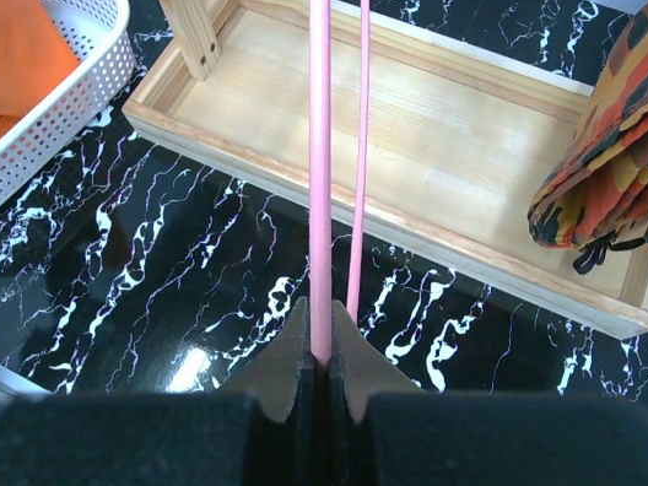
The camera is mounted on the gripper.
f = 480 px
pixel (x=60, y=185) distance from viewpoint = 546 mm
distance from camera to pixel (x=415, y=243) = 481 mm
point-to-point distance pixel (x=511, y=136)–pixel (x=60, y=185) = 514 mm
